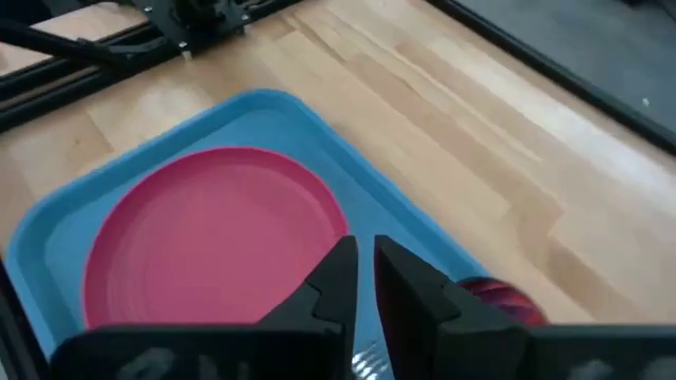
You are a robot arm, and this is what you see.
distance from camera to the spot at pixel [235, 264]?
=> 37.3 centimeters
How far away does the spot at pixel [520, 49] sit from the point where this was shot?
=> 55.6 centimeters
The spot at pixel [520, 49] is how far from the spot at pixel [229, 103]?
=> 46.4 centimeters
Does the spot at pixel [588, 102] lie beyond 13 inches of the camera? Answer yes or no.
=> yes
